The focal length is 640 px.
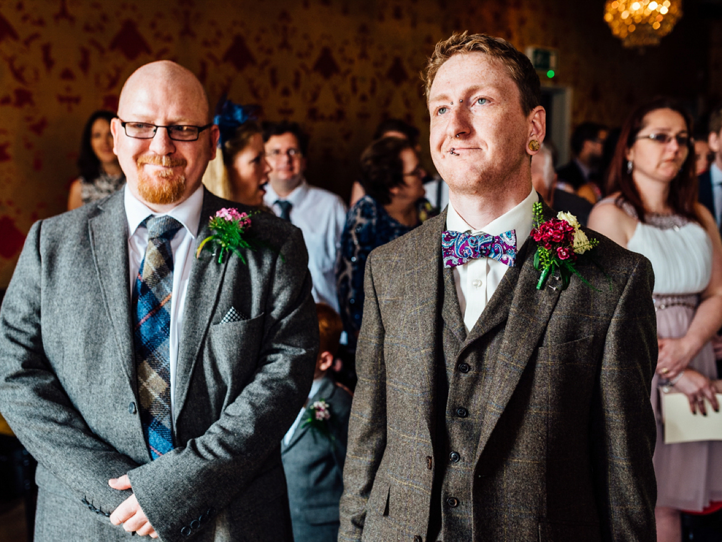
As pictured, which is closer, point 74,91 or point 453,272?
point 453,272

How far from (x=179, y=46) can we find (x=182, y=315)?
3661mm

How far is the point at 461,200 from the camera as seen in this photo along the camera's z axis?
1.29 metres

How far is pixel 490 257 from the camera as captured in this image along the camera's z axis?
1258 millimetres

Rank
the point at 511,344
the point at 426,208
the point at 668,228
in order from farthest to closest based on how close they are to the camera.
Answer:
the point at 426,208
the point at 668,228
the point at 511,344

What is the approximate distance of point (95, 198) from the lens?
398cm

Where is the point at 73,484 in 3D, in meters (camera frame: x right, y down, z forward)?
(-0.62, 0.46, 1.39)

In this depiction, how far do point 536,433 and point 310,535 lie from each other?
47.5 inches

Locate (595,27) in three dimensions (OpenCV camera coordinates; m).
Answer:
(2.92, -3.03, 7.91)

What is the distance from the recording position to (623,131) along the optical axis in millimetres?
2330

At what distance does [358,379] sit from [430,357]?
226 millimetres

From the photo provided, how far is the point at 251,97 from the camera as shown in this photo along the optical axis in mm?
5029

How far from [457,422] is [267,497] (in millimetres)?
559

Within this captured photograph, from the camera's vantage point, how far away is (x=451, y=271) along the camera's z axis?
1302mm

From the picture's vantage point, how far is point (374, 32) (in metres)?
5.79

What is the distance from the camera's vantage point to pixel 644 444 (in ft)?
3.97

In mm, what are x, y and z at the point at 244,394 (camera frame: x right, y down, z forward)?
(-265, 281, 1454)

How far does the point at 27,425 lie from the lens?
1.43m

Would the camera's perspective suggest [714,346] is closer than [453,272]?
No

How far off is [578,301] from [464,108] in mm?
424

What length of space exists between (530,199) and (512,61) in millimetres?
272

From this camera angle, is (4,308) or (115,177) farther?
(115,177)

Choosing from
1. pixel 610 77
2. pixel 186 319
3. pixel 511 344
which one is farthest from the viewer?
pixel 610 77
